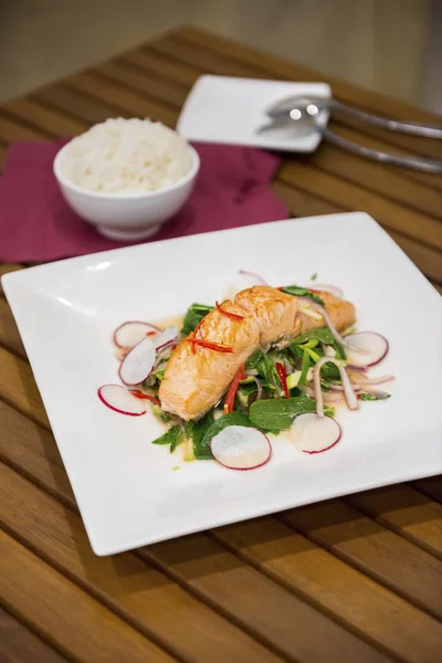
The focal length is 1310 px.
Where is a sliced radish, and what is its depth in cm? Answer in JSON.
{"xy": [241, 448], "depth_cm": 81.7}
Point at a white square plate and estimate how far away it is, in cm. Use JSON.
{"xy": [244, 112], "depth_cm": 122.7}
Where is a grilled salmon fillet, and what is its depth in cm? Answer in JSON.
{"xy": [242, 340], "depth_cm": 85.7}
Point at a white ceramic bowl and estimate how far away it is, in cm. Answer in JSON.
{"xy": [127, 204], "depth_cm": 100.3}
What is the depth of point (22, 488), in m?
0.827
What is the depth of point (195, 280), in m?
0.966
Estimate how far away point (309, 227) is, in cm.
99.7
